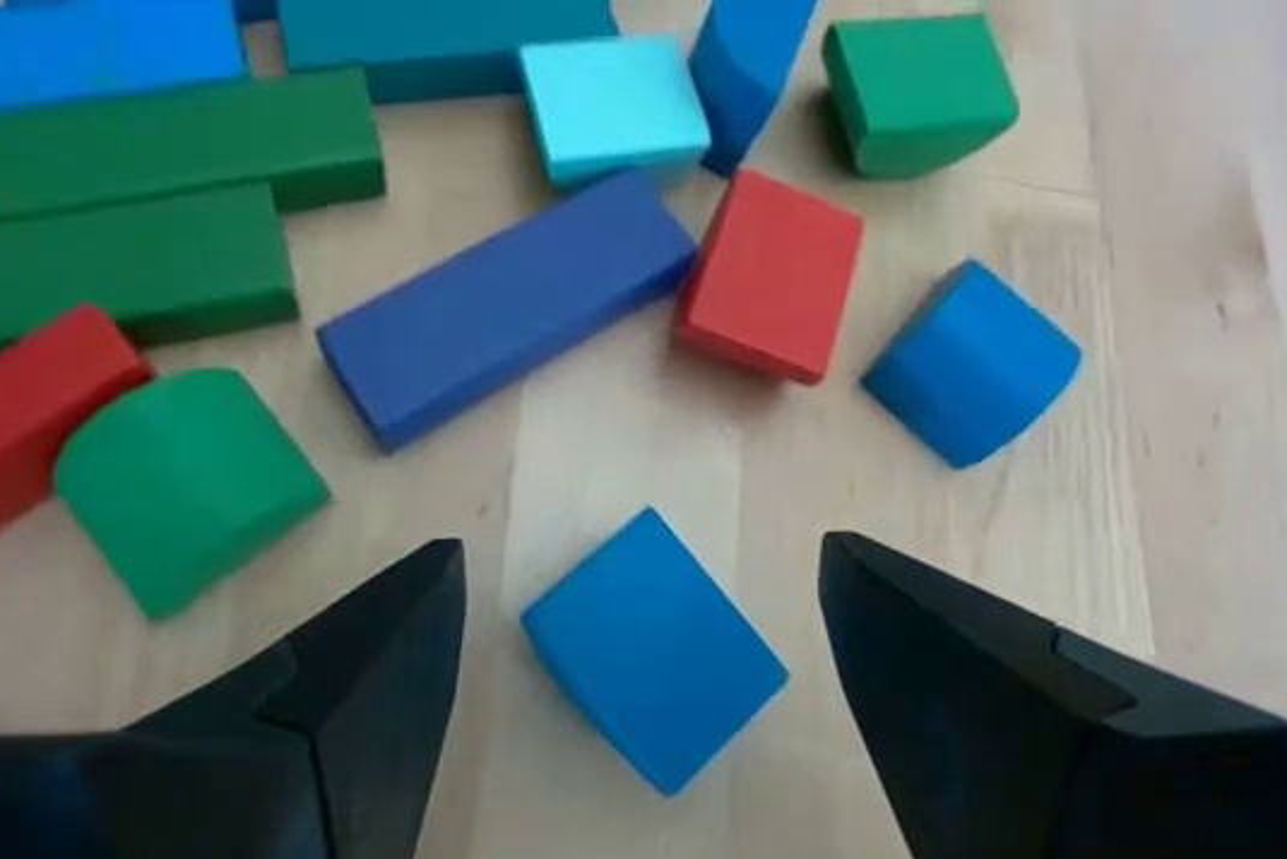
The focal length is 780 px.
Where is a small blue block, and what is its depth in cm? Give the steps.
Position in the image: (973, 371)
Edge pixels: (916, 435), (1029, 304)
Span in pixels = √((1029 - 916)² + (435 - 304)²) = 173 px
Actual span ≈ 3.5 cm
Distance = focal length · actual span / span in pixels = 780 · 3.5 / 173 = 15.8 cm
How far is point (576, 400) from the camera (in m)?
0.161
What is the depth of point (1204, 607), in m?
0.170
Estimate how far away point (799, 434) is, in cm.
16.6
